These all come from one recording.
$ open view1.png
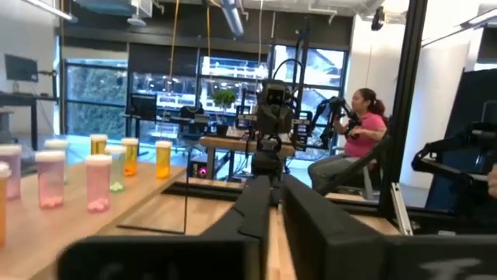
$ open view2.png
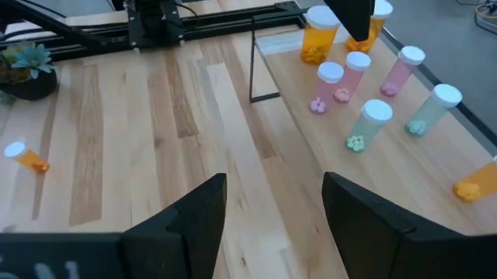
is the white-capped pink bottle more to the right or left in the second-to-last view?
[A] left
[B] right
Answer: [A] left
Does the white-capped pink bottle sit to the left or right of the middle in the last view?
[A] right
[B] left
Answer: [A] right
